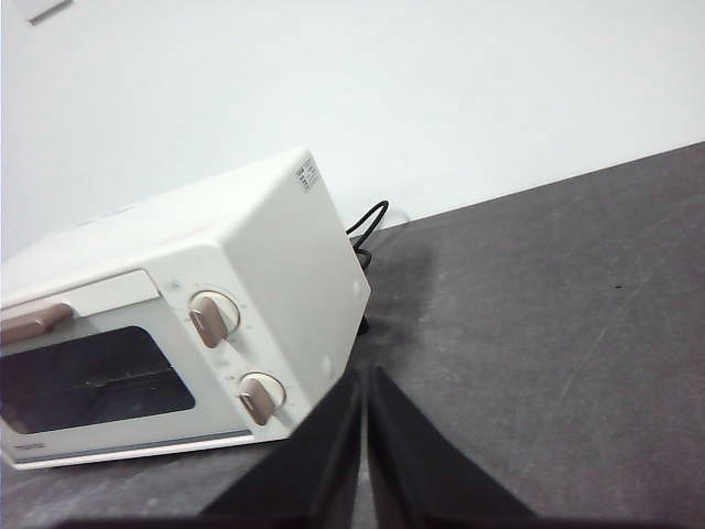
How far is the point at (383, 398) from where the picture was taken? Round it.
10 cm

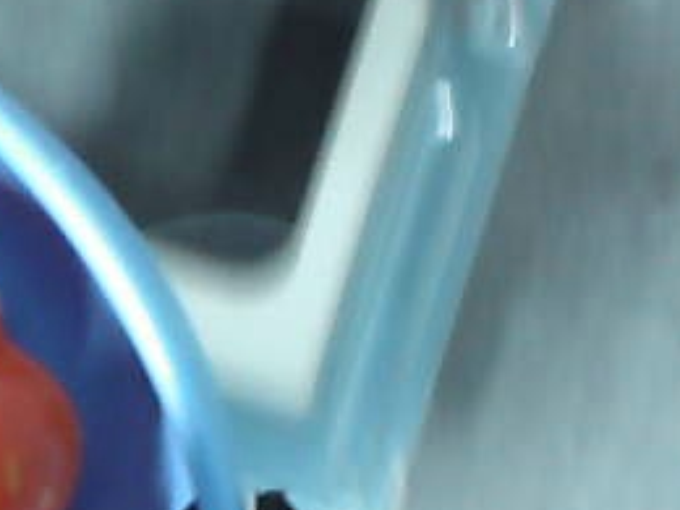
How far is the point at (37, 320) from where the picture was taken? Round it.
14 cm

